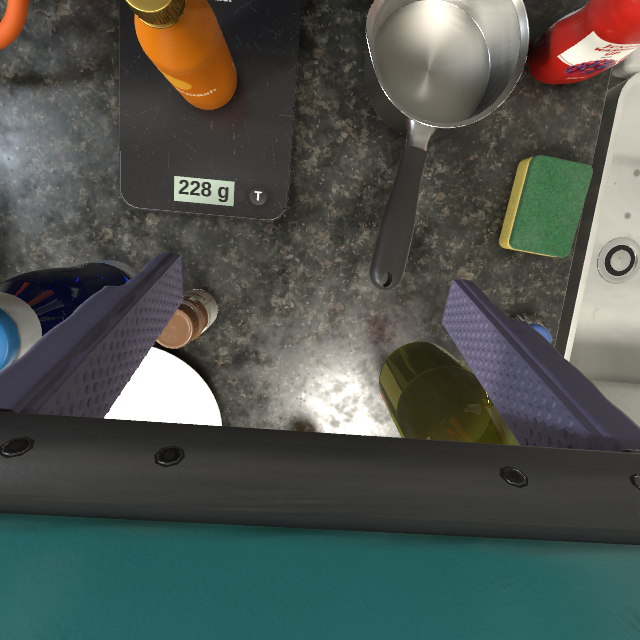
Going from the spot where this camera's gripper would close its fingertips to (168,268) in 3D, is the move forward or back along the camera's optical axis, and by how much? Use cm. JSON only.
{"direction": "back", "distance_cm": 2.8}

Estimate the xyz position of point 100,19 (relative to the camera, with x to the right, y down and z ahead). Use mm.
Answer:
(-213, -292, 415)

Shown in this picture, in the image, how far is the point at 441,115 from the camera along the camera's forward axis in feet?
1.447

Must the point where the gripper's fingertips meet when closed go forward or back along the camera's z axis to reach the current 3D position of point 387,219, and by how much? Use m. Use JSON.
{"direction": "forward", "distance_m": 0.175}

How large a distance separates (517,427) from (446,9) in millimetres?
447

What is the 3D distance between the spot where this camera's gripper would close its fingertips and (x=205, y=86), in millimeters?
248

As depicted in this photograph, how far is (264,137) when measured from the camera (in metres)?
0.426

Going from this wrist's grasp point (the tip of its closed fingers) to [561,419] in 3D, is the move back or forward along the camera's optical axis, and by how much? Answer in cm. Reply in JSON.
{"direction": "back", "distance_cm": 9.1}

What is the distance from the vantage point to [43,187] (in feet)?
1.456

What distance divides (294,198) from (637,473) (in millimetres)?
419

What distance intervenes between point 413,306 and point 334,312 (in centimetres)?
9.0

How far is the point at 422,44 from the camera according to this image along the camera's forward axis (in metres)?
0.427

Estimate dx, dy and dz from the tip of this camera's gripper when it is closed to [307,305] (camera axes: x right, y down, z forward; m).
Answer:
(-0.013, -0.002, 0.273)

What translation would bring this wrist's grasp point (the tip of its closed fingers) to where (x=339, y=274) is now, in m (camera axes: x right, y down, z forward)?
(0.023, -0.036, 0.267)

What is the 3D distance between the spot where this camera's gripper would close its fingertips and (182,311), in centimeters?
20.3

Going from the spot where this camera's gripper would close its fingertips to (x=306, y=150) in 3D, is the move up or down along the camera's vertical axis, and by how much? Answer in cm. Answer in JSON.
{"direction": "up", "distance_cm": 16.3}

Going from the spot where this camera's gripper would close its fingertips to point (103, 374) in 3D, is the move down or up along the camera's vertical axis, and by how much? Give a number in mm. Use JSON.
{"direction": "down", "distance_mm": 30}

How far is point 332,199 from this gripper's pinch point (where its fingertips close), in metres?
0.276

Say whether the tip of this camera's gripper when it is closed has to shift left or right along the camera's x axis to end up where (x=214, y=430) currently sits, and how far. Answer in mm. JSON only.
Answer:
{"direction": "left", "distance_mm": 18}

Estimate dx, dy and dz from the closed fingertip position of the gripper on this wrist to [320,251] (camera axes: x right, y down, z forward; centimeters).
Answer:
(0.2, -6.0, 26.1)
